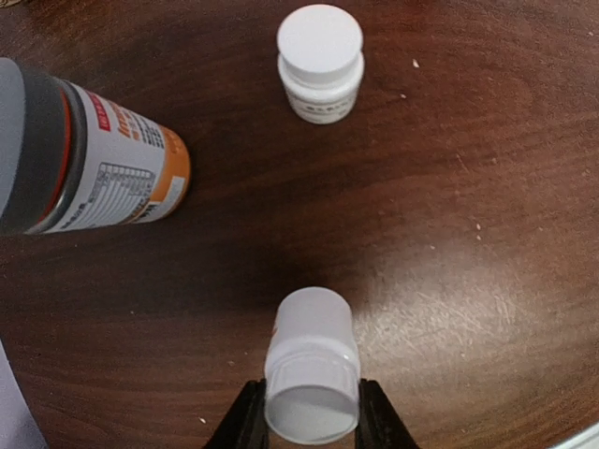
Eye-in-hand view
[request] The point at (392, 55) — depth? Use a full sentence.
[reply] The z-distance from the camera to the point at (392, 55) is 14.7cm.
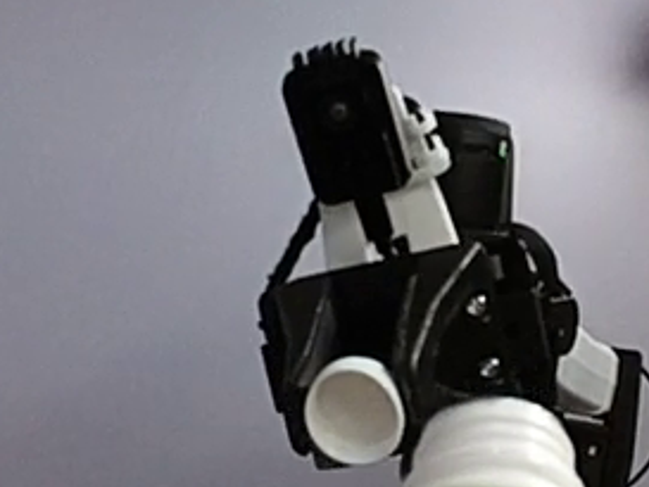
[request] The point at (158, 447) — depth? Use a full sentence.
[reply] The z-distance from the camera to the point at (158, 447) is 77.9cm.
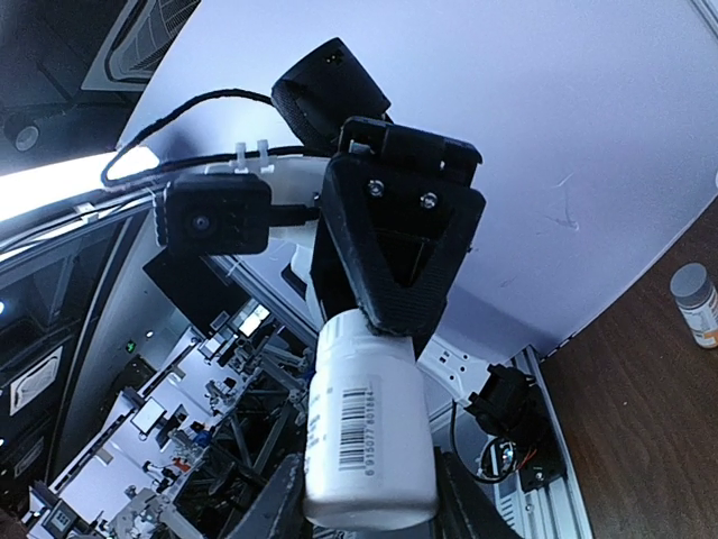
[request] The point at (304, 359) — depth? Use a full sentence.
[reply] The z-distance from the camera to the point at (304, 359) is 131.0cm.
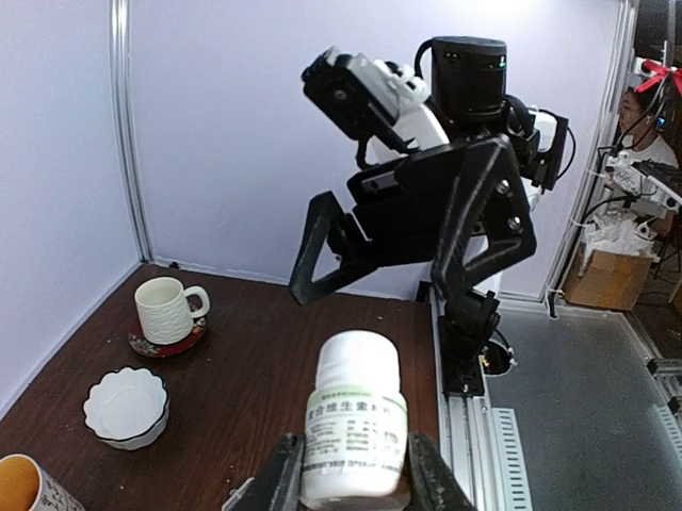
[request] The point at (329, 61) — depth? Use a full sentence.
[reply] The z-distance from the camera to the point at (329, 61) is 16.4cm.
